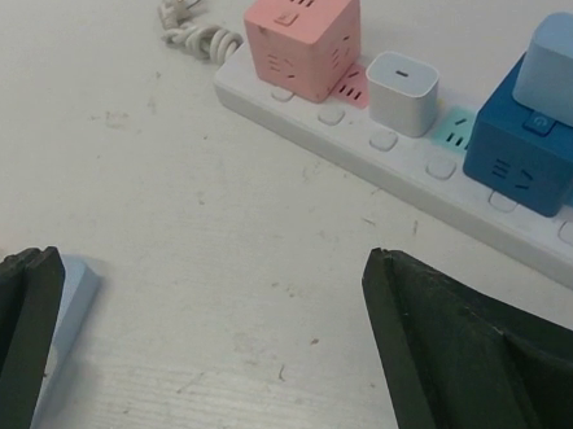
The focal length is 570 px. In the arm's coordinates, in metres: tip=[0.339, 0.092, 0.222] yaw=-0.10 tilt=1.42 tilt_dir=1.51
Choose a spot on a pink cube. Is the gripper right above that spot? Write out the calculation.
Pink cube: at (305, 13)
Spot straight below the gripper: (302, 410)
Error right in the picture: about 0.030 m
Error up in the picture: about 0.232 m
Picture right, in the arm's axes = (cos(yaw), sin(yaw)) = (cos(-0.10), sin(-0.10)) = (0.995, -0.100)
Picture up, in the arm's axes = (-sin(yaw), cos(yaw)) = (0.100, 0.995)
Move = error right * picture right + error up * picture up = 0.030 * (0.995, -0.100) + 0.232 * (0.100, 0.995) = (0.053, 0.228) m
Goal = tip + move = (0.339, 0.092) + (0.053, 0.228) = (0.392, 0.320) m
Distance to move = sqrt(0.053^2 + 0.228^2) = 0.234 m
Lined up (within 0.02 m)? 0.234 >= 0.02, so no
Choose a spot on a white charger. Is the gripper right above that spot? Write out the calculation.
White charger: at (403, 81)
Spot straight below the gripper: (302, 410)
Error right in the picture: about 0.085 m
Error up in the picture: about 0.178 m
Picture right, in the arm's axes = (cos(yaw), sin(yaw)) = (cos(-0.10), sin(-0.10)) = (0.995, -0.100)
Picture up, in the arm's axes = (-sin(yaw), cos(yaw)) = (0.100, 0.995)
Move = error right * picture right + error up * picture up = 0.085 * (0.995, -0.100) + 0.178 * (0.100, 0.995) = (0.102, 0.169) m
Goal = tip + move = (0.339, 0.092) + (0.102, 0.169) = (0.441, 0.261) m
Distance to move = sqrt(0.102^2 + 0.169^2) = 0.197 m
Lined up (within 0.02 m)? 0.197 >= 0.02, so no
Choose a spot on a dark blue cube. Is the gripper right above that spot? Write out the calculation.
Dark blue cube: at (530, 153)
Spot straight below the gripper: (302, 410)
Error right in the picture: about 0.140 m
Error up in the picture: about 0.110 m
Picture right, in the arm's axes = (cos(yaw), sin(yaw)) = (cos(-0.10), sin(-0.10)) = (0.995, -0.100)
Picture up, in the arm's axes = (-sin(yaw), cos(yaw)) = (0.100, 0.995)
Move = error right * picture right + error up * picture up = 0.140 * (0.995, -0.100) + 0.110 * (0.100, 0.995) = (0.150, 0.095) m
Goal = tip + move = (0.339, 0.092) + (0.150, 0.095) = (0.489, 0.187) m
Distance to move = sqrt(0.150^2 + 0.095^2) = 0.178 m
Lined up (within 0.02 m)? 0.178 >= 0.02, so no
